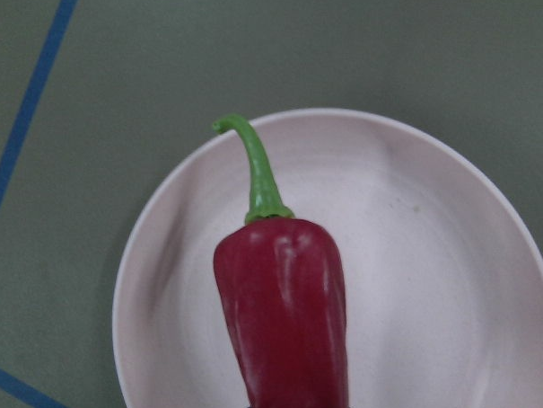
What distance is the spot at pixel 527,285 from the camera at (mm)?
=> The spot at pixel 527,285 sits about 180 millimeters away.
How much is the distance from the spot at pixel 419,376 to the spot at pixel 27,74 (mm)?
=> They're about 276 millimeters apart.
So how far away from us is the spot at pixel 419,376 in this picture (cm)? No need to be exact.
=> Approximately 21 centimeters.
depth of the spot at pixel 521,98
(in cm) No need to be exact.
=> Estimated at 21 centimeters.
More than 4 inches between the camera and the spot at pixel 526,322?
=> yes
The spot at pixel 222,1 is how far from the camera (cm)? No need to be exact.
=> It's roughly 23 centimeters from the lens.
